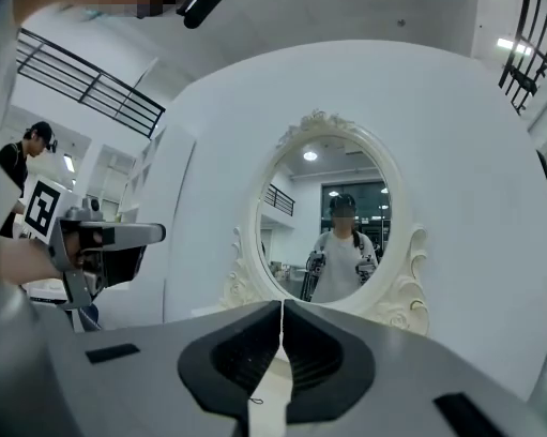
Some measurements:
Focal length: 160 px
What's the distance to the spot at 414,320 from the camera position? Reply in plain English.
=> In camera coordinates, the spot at 414,320 has a depth of 25.8 centimetres.
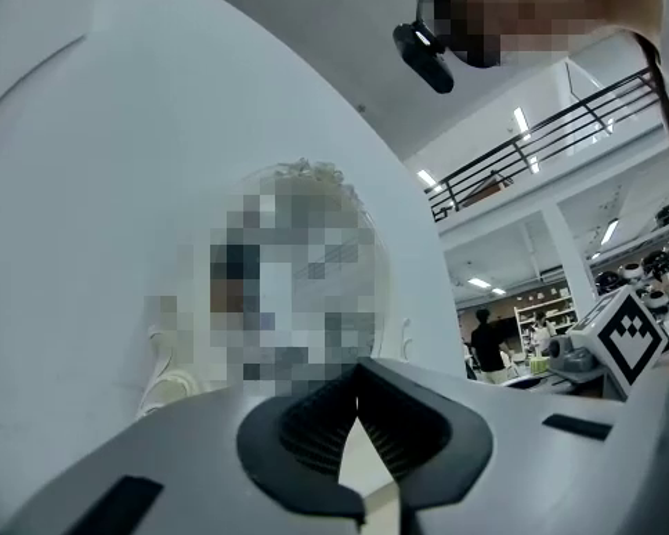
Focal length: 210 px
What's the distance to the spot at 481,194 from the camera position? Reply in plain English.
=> In camera coordinates, the spot at 481,194 has a depth of 276.6 centimetres.
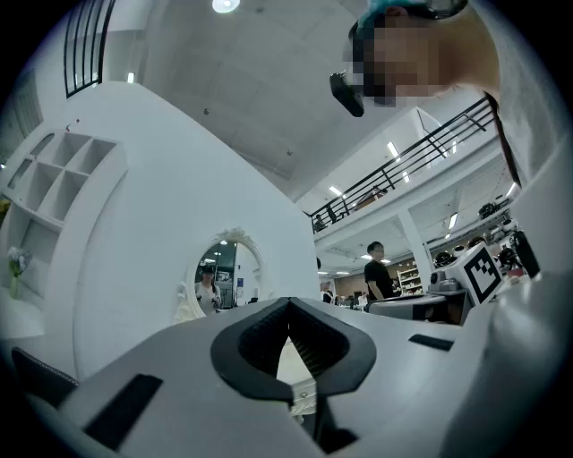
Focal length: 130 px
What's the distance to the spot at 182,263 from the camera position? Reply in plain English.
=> In camera coordinates, the spot at 182,263 has a depth of 66.9 centimetres.
